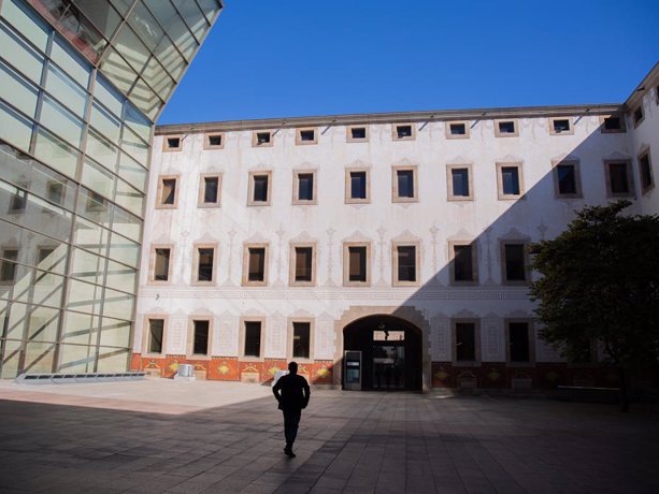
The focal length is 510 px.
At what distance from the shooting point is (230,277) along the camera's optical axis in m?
27.0

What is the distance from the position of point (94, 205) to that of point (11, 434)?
1349 cm

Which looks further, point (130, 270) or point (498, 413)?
point (130, 270)

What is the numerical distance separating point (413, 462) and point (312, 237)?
19267 mm

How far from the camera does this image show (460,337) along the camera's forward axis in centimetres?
2496

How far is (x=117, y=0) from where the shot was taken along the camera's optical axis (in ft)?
60.8

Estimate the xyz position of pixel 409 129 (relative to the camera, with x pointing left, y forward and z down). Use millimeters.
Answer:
(-4256, 27569, -6307)

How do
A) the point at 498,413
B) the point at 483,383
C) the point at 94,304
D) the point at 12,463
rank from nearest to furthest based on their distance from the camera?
1. the point at 12,463
2. the point at 498,413
3. the point at 94,304
4. the point at 483,383

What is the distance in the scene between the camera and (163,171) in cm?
2916

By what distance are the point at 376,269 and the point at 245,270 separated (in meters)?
6.91

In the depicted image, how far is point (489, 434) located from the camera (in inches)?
445

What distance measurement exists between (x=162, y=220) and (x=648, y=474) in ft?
84.2

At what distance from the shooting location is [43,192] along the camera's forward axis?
17458 millimetres

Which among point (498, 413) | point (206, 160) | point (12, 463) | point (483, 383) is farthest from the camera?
point (206, 160)

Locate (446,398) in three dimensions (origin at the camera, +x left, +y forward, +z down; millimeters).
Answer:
(-5012, 22070, 6511)

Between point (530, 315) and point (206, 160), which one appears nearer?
point (530, 315)

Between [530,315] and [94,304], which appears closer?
[94,304]

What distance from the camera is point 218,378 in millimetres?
26022

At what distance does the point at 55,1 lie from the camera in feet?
56.4

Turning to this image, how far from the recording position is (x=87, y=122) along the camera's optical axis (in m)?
19.6

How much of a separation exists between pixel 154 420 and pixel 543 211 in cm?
2113

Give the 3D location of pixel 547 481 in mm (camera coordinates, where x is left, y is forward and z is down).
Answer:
(-2891, 6863, 3113)

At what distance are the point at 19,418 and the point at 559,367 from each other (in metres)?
21.8
